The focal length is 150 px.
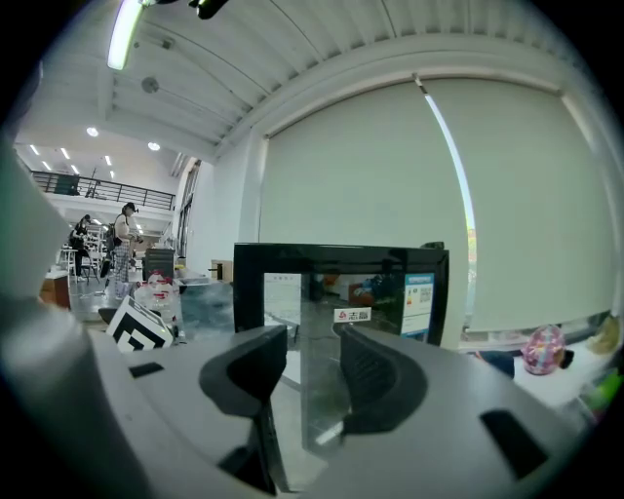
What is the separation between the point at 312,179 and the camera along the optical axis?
1.15m

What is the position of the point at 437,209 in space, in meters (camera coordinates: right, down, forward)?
(0.710, -0.247, 0.679)

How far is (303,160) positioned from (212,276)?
1652mm

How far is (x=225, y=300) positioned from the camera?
1.20 metres

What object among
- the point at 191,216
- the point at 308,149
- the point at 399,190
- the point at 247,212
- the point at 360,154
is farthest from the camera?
the point at 191,216

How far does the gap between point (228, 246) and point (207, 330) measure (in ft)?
2.80

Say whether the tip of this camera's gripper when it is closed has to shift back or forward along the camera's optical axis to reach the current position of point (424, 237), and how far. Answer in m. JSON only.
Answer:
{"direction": "forward", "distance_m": 0.613}

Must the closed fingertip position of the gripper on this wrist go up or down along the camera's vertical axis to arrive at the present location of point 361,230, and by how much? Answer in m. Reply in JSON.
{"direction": "up", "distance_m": 0.194}

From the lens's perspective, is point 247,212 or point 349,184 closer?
point 349,184

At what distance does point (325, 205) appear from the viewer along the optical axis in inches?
42.48

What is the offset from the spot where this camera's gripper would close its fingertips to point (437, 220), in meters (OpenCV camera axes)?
(0.709, -0.231, 0.573)

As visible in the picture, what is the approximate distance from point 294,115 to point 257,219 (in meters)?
1.24

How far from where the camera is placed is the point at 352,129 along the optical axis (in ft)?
3.17

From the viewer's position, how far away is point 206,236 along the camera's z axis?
188.5 centimetres

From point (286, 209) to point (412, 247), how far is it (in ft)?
3.44

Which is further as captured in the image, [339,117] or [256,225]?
[256,225]

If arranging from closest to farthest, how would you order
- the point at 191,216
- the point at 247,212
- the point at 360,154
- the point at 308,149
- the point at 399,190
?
the point at 399,190 < the point at 360,154 < the point at 308,149 < the point at 247,212 < the point at 191,216

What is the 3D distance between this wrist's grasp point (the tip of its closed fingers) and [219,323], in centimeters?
145.3

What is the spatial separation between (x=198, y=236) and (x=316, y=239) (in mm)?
2224

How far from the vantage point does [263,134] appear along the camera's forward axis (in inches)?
59.70

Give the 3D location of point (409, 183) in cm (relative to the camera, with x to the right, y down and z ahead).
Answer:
(59.3, -42.0, 76.1)

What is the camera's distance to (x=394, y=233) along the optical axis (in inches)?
32.04

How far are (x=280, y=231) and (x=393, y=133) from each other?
1.21m

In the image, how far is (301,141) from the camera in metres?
1.25

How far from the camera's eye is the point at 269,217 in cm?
141.7

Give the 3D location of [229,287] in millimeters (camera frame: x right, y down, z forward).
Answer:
(-777, 324, 1244)

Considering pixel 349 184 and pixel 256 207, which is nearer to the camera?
pixel 349 184
